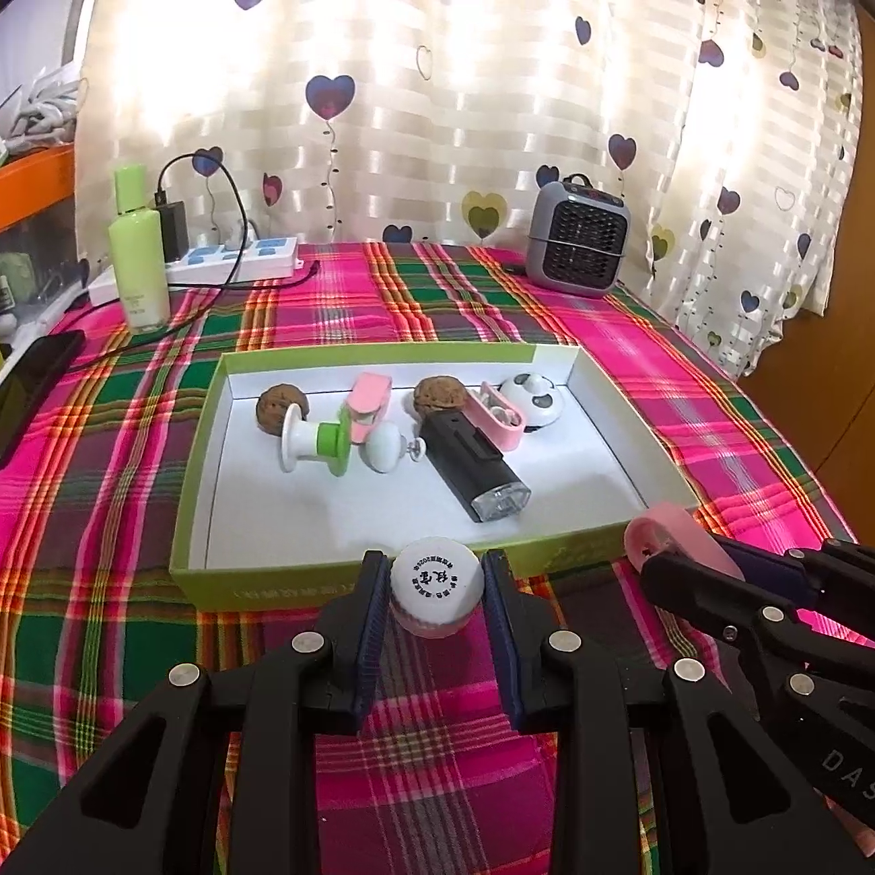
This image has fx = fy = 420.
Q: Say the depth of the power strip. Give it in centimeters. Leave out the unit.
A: 37.6
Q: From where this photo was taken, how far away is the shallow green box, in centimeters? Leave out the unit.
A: 14.1
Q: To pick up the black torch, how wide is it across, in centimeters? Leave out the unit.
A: 3.1
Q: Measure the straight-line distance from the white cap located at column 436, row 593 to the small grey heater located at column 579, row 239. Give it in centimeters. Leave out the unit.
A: 43.5
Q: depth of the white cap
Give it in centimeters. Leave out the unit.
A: 10.8
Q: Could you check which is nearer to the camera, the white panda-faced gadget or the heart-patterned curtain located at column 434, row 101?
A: white panda-faced gadget
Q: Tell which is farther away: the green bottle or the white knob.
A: green bottle
